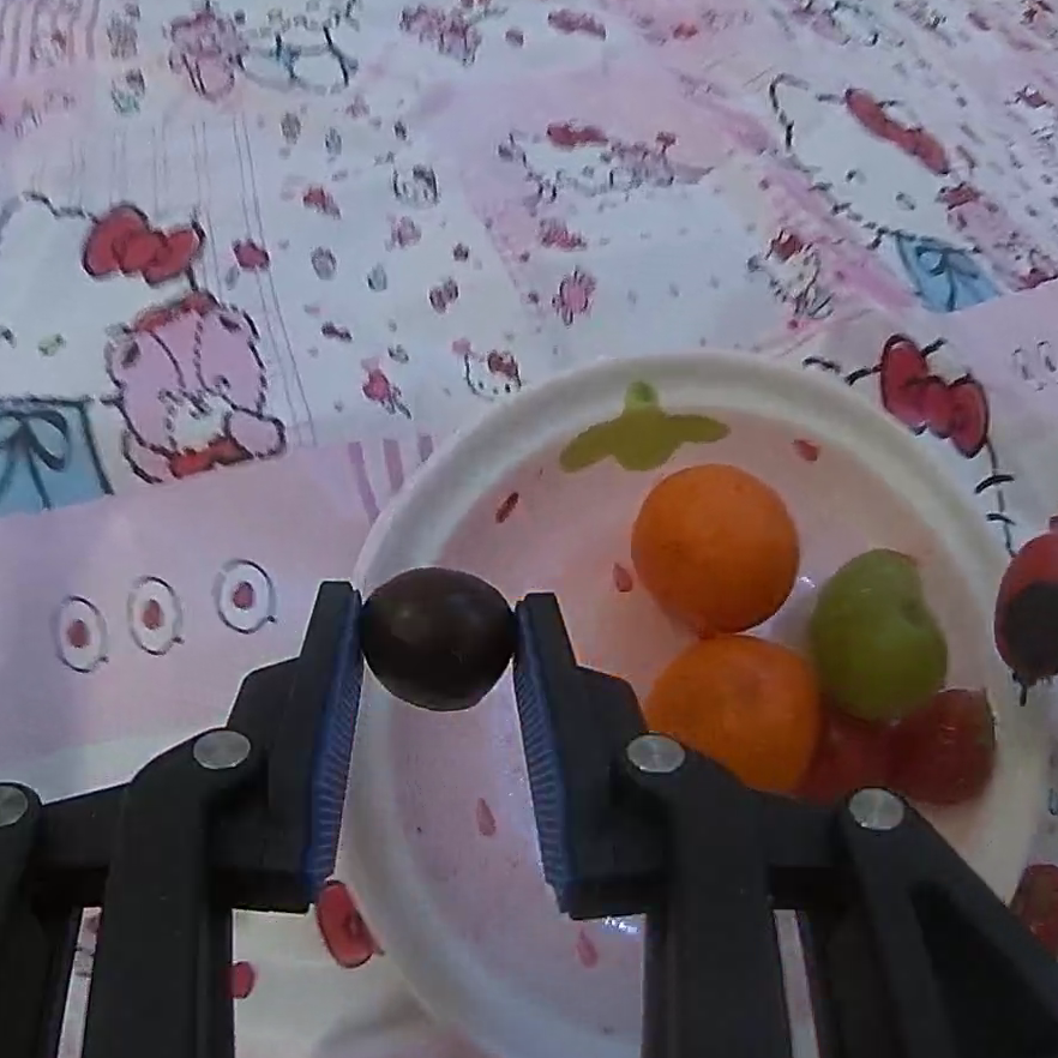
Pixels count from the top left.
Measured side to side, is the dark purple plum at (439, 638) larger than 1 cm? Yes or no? Yes.
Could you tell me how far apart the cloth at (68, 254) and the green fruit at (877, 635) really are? 26 cm.
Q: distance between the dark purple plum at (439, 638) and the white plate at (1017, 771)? 18 cm.
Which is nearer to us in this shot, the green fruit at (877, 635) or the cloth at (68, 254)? The green fruit.
